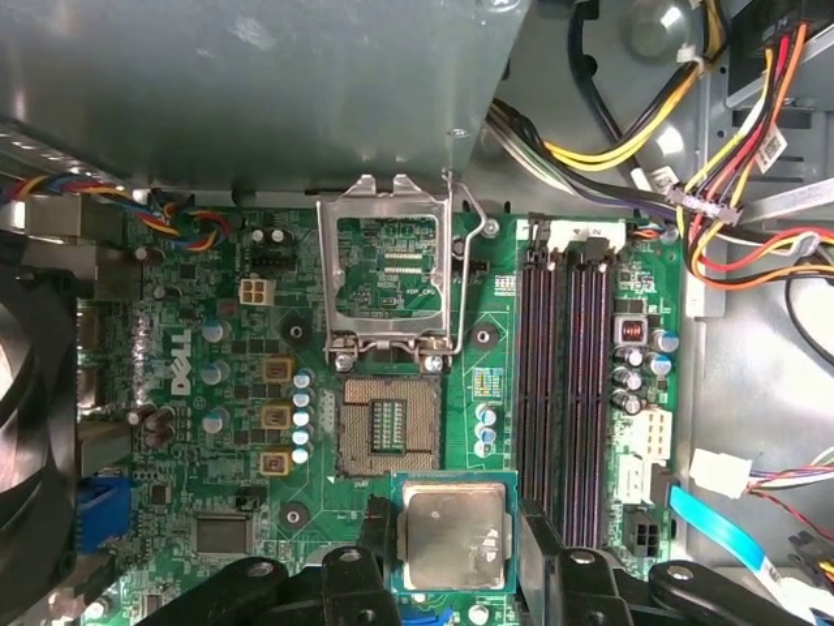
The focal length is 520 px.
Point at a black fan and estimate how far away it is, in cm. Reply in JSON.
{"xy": [35, 296], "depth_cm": 14.0}
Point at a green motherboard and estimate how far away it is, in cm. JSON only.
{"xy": [230, 488], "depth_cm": 20.7}
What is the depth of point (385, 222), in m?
0.205
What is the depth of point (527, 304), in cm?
20.2
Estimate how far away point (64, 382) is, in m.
0.154
